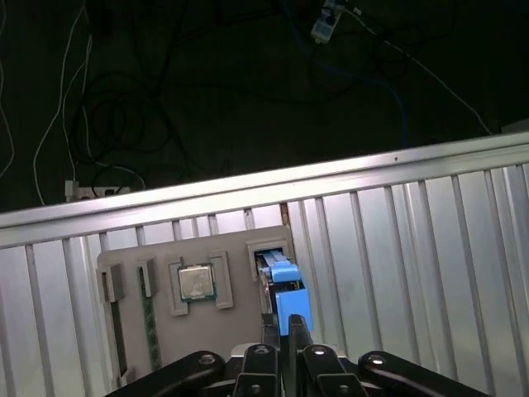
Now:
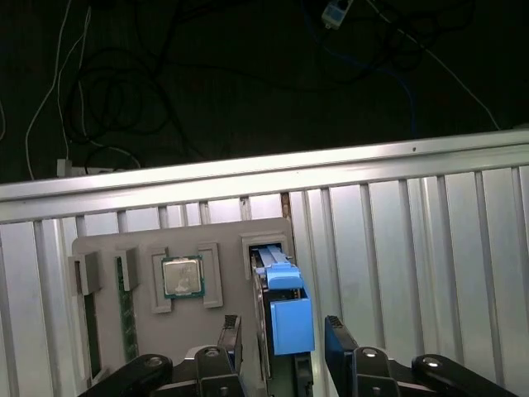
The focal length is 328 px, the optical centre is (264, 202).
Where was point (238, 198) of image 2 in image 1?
[242, 210]
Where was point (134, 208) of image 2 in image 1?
[150, 223]
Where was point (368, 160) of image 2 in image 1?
[355, 171]
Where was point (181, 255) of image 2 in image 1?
[194, 263]
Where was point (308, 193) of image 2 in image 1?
[304, 202]
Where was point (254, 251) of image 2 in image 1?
[259, 256]
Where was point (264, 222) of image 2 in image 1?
[266, 230]
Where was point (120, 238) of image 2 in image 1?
[139, 251]
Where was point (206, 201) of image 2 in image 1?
[214, 214]
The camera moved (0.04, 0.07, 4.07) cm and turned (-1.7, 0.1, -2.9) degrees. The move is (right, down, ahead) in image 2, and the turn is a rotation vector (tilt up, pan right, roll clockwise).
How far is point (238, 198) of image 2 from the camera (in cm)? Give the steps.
Same point in image 1: (242, 210)
Lens distortion: small
Corrected for the turn = (242, 210) rotated by (1.7, -0.1, 2.9) degrees = (241, 199)
Parallax in x = 241 - 238 = 3 px, too small to triangulate
Depth ≈ 32.0 cm
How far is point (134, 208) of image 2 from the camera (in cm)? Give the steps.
Same point in image 1: (150, 223)
Lens distortion: small
Corrected for the turn = (150, 223) rotated by (1.7, -0.1, 2.9) degrees = (149, 207)
Parallax in x = 149 - 134 = 15 px
Pixels from centre = 149 - 264 = -115 px
Depth = (focal length × move right - pixels from centre × move ahead) / parallax = (328 × 0.04 - (-115) × 4.07) / 15 = (13.12 - (-468.05)) / 15 = 481.17 / 15 = 32.1 cm
